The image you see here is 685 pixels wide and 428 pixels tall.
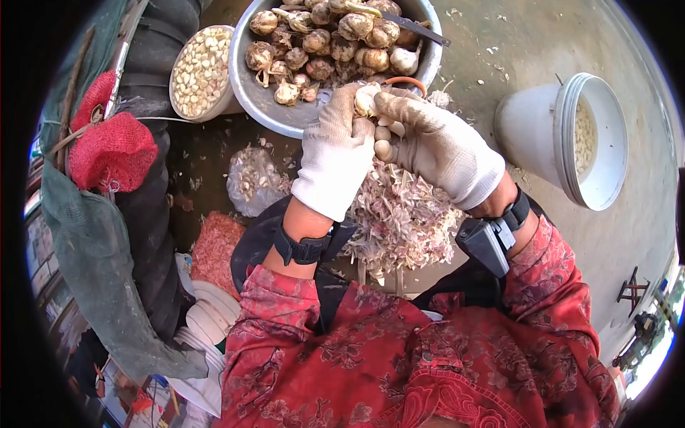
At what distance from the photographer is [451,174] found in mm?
188

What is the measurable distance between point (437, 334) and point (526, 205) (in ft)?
0.575

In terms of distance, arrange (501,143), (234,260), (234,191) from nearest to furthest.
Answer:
(234,260) < (501,143) < (234,191)

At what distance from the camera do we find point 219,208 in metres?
0.763

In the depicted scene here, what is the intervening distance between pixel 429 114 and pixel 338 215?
135 mm

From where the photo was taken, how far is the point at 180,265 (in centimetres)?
82.8

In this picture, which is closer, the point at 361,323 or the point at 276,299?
the point at 276,299

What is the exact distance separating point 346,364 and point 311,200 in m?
0.177

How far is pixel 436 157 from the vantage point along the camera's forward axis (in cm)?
19.0

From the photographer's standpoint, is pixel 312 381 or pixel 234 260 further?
pixel 234 260

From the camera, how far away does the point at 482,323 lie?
0.737 ft

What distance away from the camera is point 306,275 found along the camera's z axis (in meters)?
0.253

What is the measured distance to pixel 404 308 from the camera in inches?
13.89

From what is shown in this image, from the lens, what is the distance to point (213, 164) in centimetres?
68.8

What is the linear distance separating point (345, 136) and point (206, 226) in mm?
745

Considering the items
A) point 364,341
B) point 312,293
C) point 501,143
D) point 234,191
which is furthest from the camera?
point 234,191

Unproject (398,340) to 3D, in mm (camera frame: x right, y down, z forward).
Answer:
(45, 141, 222)

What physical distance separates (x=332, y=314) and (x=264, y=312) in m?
0.146

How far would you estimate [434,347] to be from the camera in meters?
0.200

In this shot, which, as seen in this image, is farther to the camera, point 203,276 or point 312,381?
point 203,276

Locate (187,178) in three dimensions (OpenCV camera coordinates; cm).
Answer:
(-74.5, -16.9, 72.2)

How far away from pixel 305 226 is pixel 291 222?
0.017 meters

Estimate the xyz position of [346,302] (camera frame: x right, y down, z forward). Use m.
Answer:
(-0.023, 0.152, 0.370)
